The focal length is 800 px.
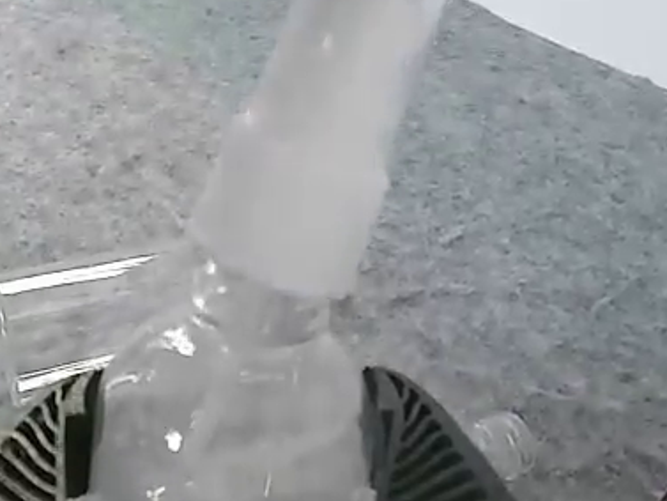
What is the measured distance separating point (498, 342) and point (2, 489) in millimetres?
267

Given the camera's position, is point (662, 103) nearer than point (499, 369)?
No

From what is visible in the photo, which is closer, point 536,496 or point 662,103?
point 536,496

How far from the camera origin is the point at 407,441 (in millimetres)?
112

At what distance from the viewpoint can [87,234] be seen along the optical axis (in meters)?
0.340

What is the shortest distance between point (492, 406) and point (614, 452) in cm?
4.7

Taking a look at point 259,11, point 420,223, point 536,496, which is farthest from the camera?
point 259,11

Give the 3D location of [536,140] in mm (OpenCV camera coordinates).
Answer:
(112, -61, 452)

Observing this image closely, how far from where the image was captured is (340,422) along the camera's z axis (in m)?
0.124

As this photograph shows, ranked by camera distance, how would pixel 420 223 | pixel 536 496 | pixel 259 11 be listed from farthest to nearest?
pixel 259 11, pixel 420 223, pixel 536 496

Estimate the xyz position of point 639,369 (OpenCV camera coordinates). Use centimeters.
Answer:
(12.6, 4.9, 34.5)

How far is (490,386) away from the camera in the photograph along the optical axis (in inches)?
12.64

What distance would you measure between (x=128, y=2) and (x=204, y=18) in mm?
48

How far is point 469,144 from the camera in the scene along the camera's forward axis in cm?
43.7

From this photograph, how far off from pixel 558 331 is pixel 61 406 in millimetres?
273

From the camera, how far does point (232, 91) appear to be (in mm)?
432

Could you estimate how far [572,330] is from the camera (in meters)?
0.353

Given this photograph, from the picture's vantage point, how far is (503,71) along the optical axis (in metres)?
0.498

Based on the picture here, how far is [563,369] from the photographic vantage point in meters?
0.336

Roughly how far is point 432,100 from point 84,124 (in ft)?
0.646

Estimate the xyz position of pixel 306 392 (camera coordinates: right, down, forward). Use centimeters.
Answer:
(-0.4, 2.2, 12.3)

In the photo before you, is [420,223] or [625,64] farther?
[625,64]

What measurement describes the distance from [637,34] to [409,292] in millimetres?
279
